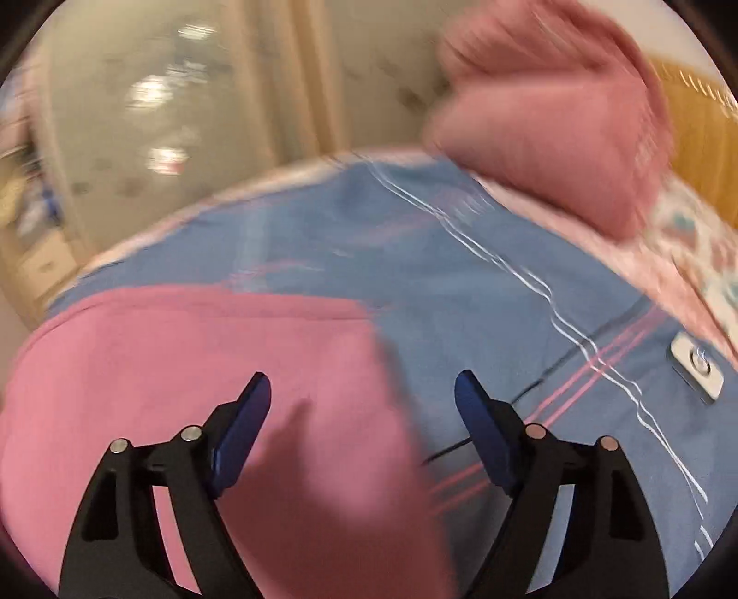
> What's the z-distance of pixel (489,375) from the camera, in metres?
around 0.220 m
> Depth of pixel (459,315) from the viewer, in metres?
around 0.280 m
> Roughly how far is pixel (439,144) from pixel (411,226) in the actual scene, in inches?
around 17.2 in
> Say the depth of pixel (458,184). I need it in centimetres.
around 50.5 cm
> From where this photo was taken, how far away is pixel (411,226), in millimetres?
around 438 mm
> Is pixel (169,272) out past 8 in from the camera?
yes
